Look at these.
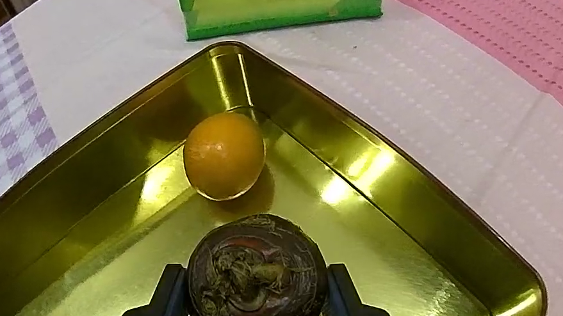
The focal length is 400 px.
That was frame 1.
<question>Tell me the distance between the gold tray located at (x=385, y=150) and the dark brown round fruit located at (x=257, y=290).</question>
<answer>About 2.7 inches.</answer>
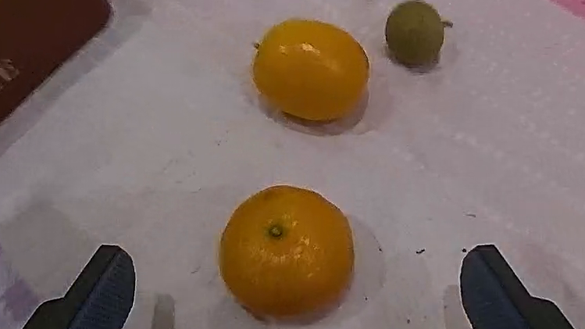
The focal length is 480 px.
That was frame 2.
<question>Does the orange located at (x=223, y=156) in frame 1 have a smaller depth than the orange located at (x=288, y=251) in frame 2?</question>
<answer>No.</answer>
